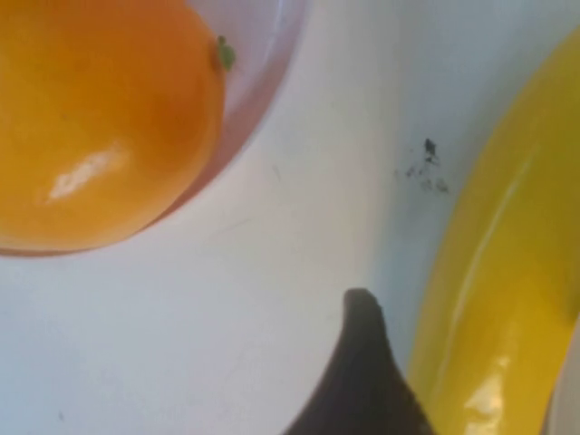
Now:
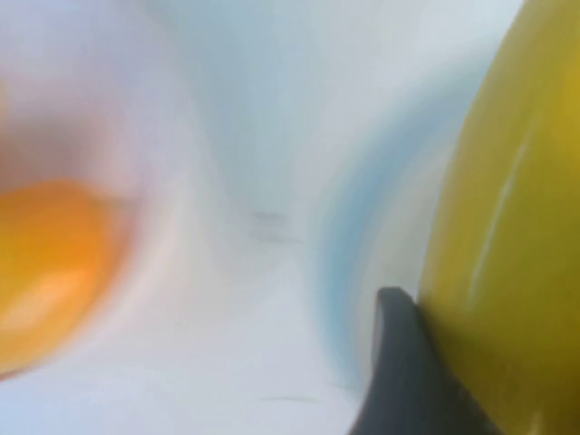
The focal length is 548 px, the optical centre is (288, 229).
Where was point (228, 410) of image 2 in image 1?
[282, 376]
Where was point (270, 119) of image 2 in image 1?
[469, 0]
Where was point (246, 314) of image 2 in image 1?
[343, 263]
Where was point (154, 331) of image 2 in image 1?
[216, 246]
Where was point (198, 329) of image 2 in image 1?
[273, 262]
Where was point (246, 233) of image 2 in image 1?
[379, 154]
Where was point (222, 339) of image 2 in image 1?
[301, 285]
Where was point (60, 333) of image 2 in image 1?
[100, 214]
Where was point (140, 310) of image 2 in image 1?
[206, 213]
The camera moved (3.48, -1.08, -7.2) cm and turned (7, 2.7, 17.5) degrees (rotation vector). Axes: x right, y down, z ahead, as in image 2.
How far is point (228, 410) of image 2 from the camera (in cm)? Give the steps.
Same point in image 1: (282, 376)
Lens distortion: small
With the camera's turn undone = (282, 376) rotated by (-7, -2.7, -17.5) degrees = (313, 448)
Disparity in x = 313 - 228 = 85 px
Pixels from centre = 313 - 288 = 25 px
Depth = (focal length * move right - pixels from centre * move ahead) / disparity = (548 * 3.48 - 25 * (-7.2)) / 85 = (1907.04 - (-180)) / 85 = 2087.04 / 85 = 24.6 cm
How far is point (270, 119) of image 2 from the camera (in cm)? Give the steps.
Same point in image 1: (469, 0)
Lens distortion: small
With the camera's turn undone = (469, 0) rotated by (-7, -2.7, -17.5) degrees = (371, 40)
Disparity in x = 371 - 270 = 101 px
Pixels from centre = 371 - 288 = 83 px
Depth = (focal length * move right - pixels from centre * move ahead) / disparity = (548 * 3.48 - 83 * (-7.2)) / 101 = (1907.04 - (-597.6)) / 101 = 2504.64 / 101 = 24.8 cm
